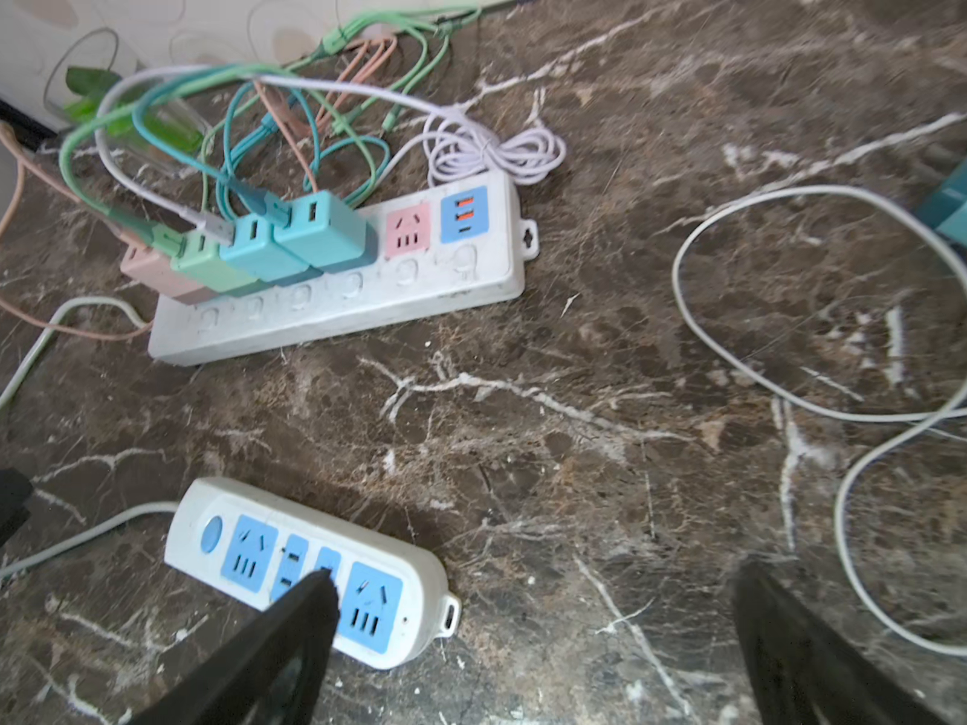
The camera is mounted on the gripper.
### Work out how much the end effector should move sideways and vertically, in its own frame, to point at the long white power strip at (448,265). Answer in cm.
left 5.6, then up 2.3

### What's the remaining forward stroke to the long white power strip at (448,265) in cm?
19.3

